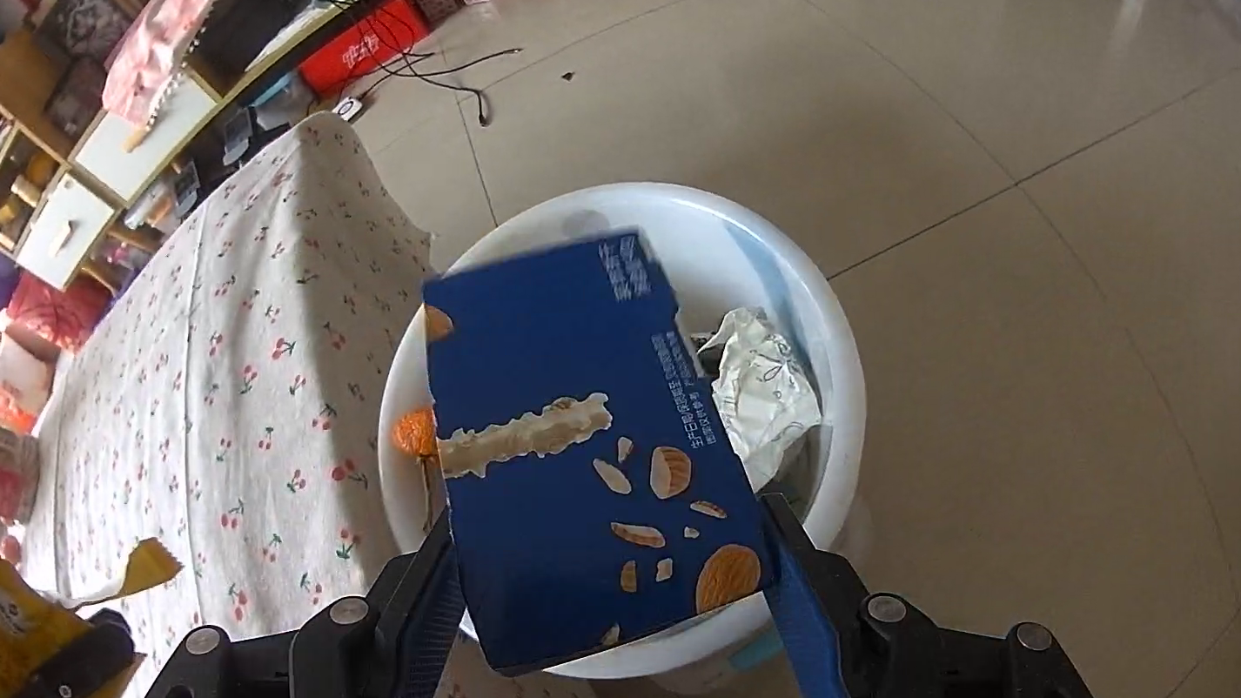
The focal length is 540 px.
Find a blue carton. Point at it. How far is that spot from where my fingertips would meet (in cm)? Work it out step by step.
Where the fingertips would meet: at (622, 516), depth ~ 12.9 cm
Blue carton: at (607, 520), depth ~ 10.1 cm
Ahead = object depth - fingertip depth = 10.1 - 12.9 = -2.8 cm
Right of the fingertips ~ -0.3 cm
Down from the fingertips ~ -0.7 cm
Total distance = sqrt(ahead**2 + right**2 + down**2) = sqrt((-2.8)**2 + (-0.3)**2 + (-0.7)**2) = 2.9 cm
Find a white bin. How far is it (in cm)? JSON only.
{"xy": [723, 257], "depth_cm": 21.6}
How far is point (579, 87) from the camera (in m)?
0.71
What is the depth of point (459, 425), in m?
0.11
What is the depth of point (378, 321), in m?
0.29
